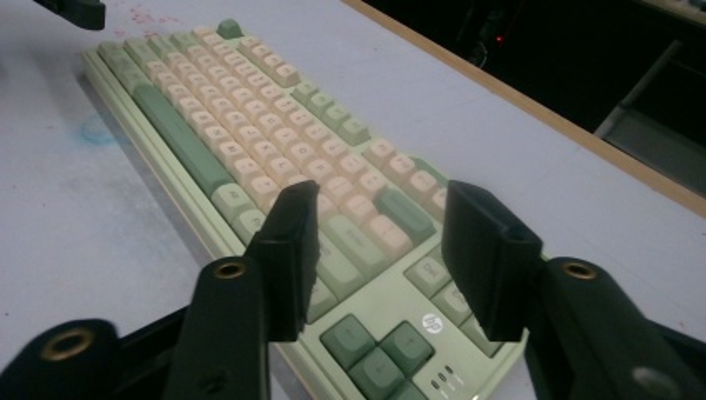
<question>the camera and the surface at x=115, y=109 more than 20 cm apart?</question>
<answer>yes</answer>
<question>Need the farther of the surface at x=242, y=284 and the surface at x=215, y=117 from the camera.</question>
<answer>surface at x=215, y=117</answer>
<question>Do you think the surface at x=313, y=89 or the surface at x=495, y=330 is closer to the camera?</question>
<answer>surface at x=495, y=330</answer>
<question>Please report the distance between the lens and the surface at x=360, y=95. Answer in centimetres. Just the number.</question>
<answer>37.2</answer>
<question>What is the depth value of the surface at x=87, y=95 in centimetres? Just the number.</question>
<answer>28.0</answer>
